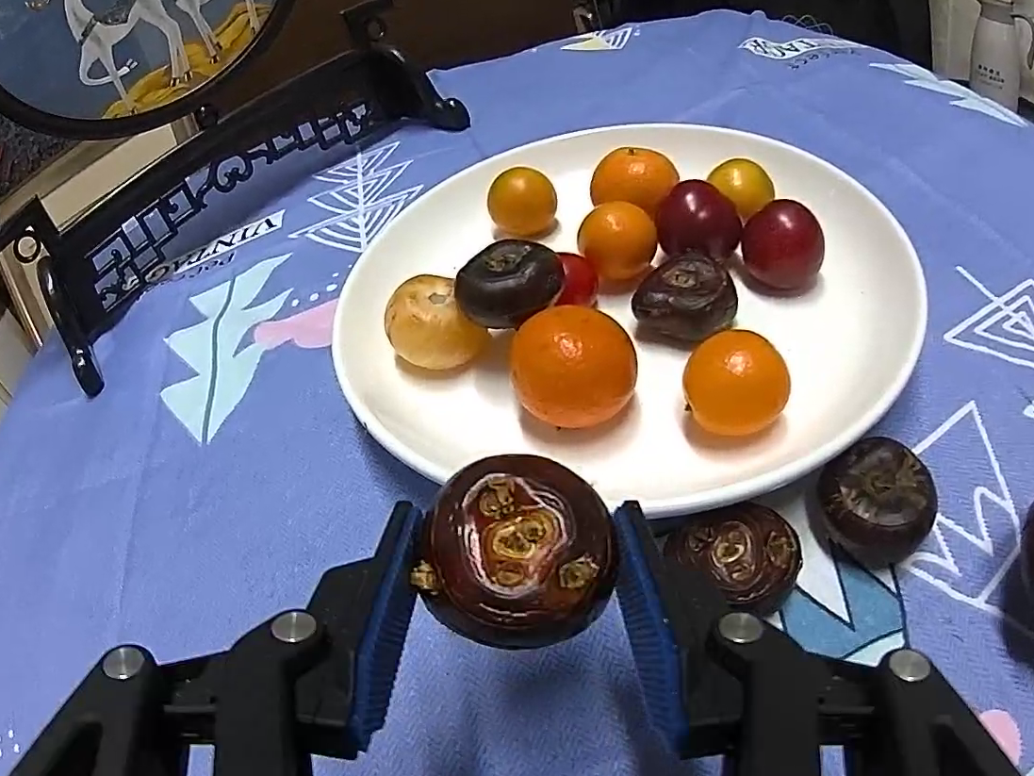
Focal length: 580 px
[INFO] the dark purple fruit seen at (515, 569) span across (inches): 1.5
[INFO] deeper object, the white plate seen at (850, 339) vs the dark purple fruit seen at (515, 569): white plate
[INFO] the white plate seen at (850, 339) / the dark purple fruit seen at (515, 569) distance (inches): 7.0
